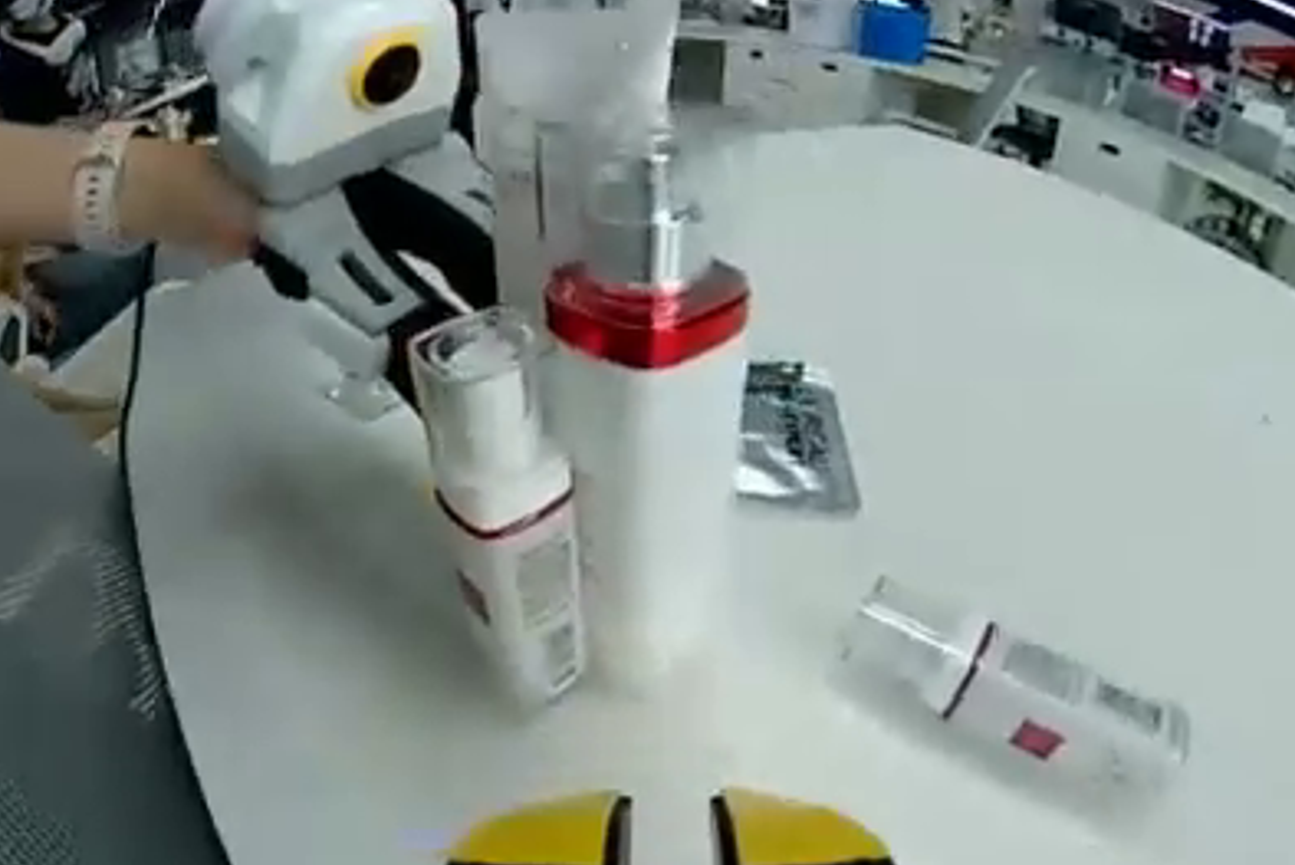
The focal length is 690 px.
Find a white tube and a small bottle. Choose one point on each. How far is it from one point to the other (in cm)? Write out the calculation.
White tube: pixel (543, 110), depth ≈ 13.9 cm
Small bottle: pixel (504, 521), depth ≈ 15.2 cm
Gap in the image plane ≈ 9.4 cm
Depth gap = 15.2 − 13.9 = 1.3 cm
Straight-line distance = √(gap in the image plane² + depth gap²) = √(9.4² + 1.3²) = 9.5 cm
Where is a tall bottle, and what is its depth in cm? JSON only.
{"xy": [642, 455], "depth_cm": 15.3}
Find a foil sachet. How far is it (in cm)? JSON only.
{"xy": [790, 429], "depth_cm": 32.3}
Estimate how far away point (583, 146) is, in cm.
13.6
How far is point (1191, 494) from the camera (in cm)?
29.7
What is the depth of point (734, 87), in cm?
271.2
